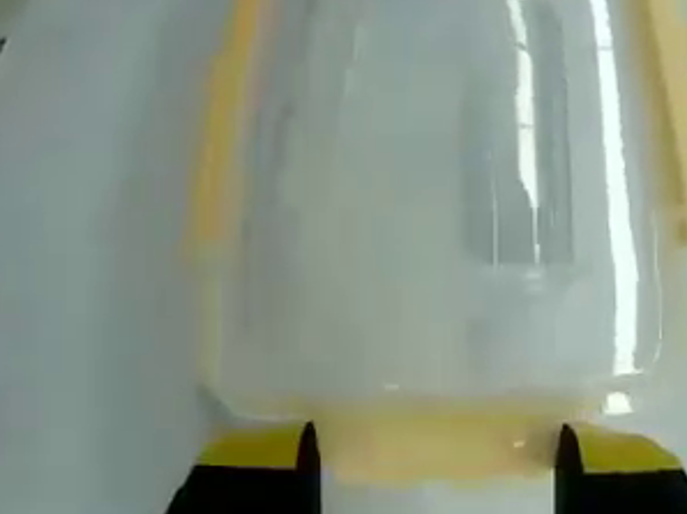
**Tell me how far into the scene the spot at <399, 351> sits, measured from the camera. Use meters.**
0.211 m.

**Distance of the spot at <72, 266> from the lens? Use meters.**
0.248 m.

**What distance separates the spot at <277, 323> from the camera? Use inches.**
8.9 in.

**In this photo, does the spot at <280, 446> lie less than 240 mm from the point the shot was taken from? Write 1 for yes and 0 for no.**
1

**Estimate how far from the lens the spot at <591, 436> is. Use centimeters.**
9.1 cm.

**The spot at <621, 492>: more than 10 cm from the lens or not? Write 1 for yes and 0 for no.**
0

